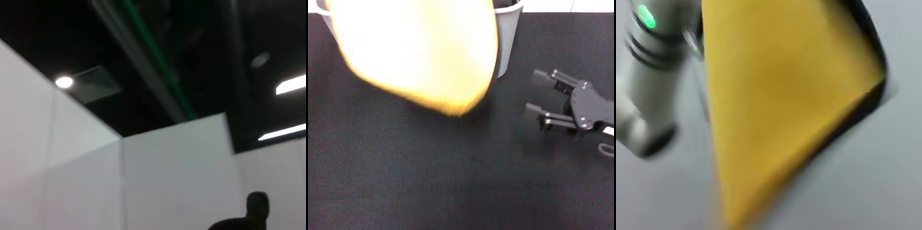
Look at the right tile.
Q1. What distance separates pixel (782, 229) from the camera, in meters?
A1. 0.795 meters

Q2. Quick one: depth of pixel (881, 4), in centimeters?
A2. 86.1 centimeters

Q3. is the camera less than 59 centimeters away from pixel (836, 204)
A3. No

